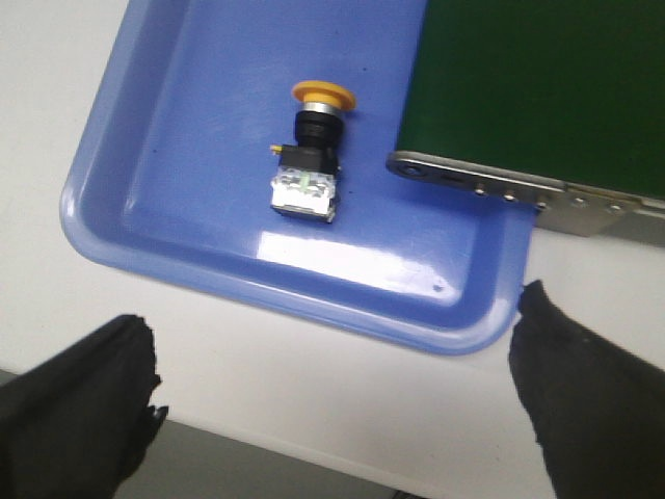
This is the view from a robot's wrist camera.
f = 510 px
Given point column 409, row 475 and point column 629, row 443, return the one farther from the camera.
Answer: Point column 409, row 475
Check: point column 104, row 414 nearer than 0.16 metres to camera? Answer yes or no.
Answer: Yes
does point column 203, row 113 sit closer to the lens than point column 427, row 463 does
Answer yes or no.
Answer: No
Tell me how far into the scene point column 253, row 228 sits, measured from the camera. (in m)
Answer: 0.312 metres
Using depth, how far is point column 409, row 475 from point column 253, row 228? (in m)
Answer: 0.164 metres
